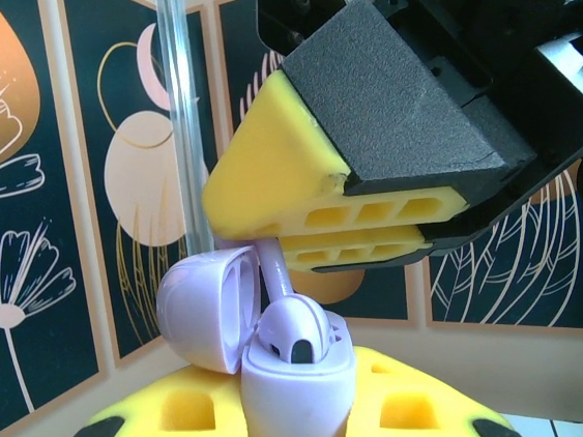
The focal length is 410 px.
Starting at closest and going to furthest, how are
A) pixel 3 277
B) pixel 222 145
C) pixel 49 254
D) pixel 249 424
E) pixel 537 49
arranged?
pixel 249 424 < pixel 537 49 < pixel 3 277 < pixel 49 254 < pixel 222 145

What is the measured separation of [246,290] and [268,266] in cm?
1.8

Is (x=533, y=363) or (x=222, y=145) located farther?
(x=222, y=145)

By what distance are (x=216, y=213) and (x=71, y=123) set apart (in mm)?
610

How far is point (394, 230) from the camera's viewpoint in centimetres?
12.6

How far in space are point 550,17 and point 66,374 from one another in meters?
0.67

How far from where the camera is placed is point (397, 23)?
116mm

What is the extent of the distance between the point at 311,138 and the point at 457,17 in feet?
0.21

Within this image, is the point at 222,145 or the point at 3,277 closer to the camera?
the point at 3,277

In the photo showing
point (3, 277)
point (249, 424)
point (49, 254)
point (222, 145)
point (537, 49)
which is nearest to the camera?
point (249, 424)

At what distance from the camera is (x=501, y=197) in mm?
117

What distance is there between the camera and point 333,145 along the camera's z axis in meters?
0.09

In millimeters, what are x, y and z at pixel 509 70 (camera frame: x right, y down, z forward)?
(55, -37, 102)

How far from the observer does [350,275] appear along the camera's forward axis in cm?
75.6

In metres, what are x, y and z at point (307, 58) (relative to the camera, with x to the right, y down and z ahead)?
(0.004, -0.038, 0.096)

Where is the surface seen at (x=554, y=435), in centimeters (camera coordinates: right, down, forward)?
(35.9, 29.7, 55.0)

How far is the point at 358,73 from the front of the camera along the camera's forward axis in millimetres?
95

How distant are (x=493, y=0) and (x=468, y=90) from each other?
0.02m

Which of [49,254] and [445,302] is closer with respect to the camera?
[49,254]

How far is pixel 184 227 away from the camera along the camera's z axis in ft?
2.76

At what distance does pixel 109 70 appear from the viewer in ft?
2.23

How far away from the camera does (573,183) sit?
23.57 inches

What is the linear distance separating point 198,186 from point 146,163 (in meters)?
0.12
